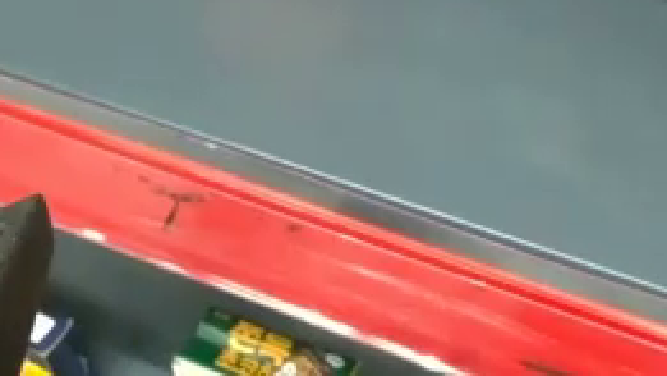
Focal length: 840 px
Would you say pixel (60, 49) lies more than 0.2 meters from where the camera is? Yep.
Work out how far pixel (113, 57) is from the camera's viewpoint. Looks like 0.309 meters.
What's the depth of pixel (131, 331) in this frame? Maybe 0.682 meters.
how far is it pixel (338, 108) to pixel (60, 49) About 0.108 meters apart.
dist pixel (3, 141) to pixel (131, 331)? About 0.412 meters.
